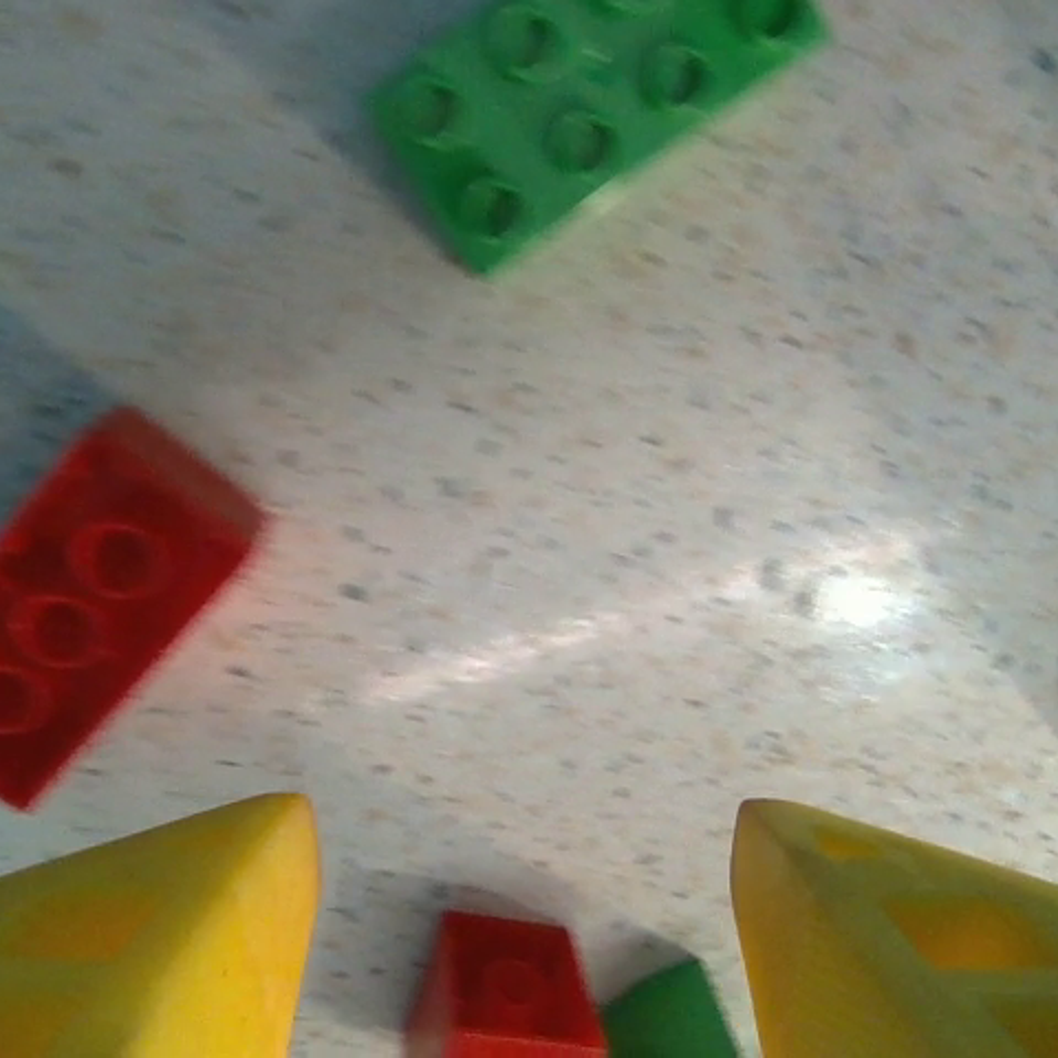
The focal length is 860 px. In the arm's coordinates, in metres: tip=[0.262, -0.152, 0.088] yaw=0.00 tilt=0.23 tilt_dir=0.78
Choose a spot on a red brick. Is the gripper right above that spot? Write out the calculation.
Red brick: pixel (60, 602)
Spot straight below the gripper: (459, 583)
Gap right in the picture ~ -0.065 m
Gap up in the picture ~ 0.009 m (measured parallel to the ground, though from here the point appears below the landing spot)
Picture right, in the arm's axes = (cos(yaw), sin(yaw)) = (cos(0.00), sin(0.00)) = (1.000, 0.000)
Picture up, in the arm's axes = (-sin(yaw), cos(yaw)) = (0.000, 1.000)
Move = gap right * picture right + gap up * picture up = -0.065 * (1.000, 0.000) + 0.009 * (0.000, 1.000) = (-0.065, 0.009) m
Target = tip + move = (0.262, -0.152) + (-0.065, 0.009) = (0.197, -0.143) m
Length of the move = sqrt((-0.065)**2 + 0.009**2) = 0.066 m
Lined up (within 0.02 m)? 0.066 >= 0.02, so no
